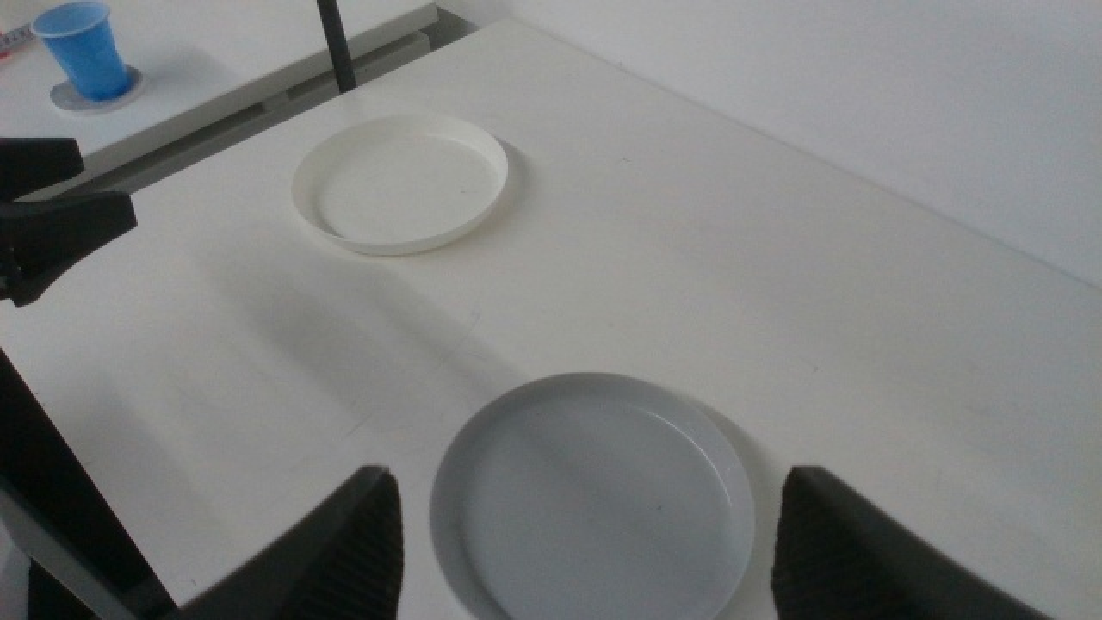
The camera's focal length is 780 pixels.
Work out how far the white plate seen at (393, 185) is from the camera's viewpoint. about 682 mm
